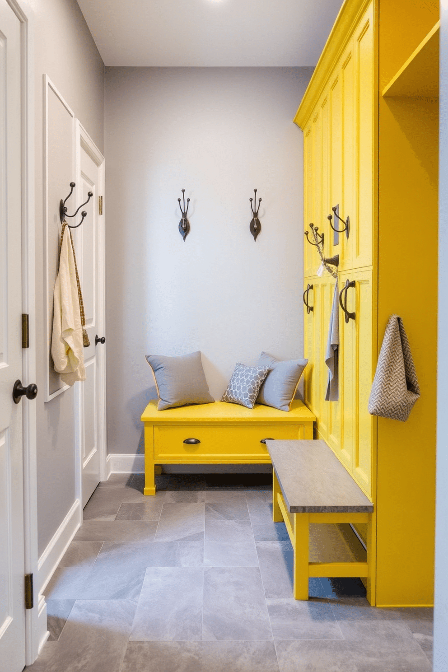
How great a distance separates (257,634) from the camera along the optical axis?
1.85m

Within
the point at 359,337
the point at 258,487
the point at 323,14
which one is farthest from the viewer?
the point at 258,487

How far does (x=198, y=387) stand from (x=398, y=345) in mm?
1732

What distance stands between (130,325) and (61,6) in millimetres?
1888

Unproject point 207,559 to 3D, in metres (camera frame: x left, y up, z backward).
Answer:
(0.08, -1.04, -2.40)

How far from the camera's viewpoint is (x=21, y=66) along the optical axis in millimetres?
1676

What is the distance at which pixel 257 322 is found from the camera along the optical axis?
3.60 meters

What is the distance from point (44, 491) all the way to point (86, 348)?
3.54 feet

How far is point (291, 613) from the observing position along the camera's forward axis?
1978 millimetres

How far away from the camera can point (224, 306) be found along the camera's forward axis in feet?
11.8

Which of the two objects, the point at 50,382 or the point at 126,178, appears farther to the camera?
the point at 126,178

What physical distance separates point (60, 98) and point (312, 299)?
185 cm

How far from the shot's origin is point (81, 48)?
2824mm

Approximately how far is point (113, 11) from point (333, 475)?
107 inches

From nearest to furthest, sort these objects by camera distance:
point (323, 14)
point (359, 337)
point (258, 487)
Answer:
point (359, 337), point (323, 14), point (258, 487)

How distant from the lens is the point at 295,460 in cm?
250

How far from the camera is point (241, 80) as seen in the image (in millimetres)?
3521

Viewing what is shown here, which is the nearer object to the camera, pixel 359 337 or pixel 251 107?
pixel 359 337

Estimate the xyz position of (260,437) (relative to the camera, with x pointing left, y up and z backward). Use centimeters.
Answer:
(-23, -64, -321)

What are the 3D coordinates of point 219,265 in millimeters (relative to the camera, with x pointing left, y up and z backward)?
(33, 493, -3580)

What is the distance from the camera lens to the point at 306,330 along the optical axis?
351 cm

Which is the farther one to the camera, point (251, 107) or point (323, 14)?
point (251, 107)

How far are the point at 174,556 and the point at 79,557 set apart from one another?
1.46ft
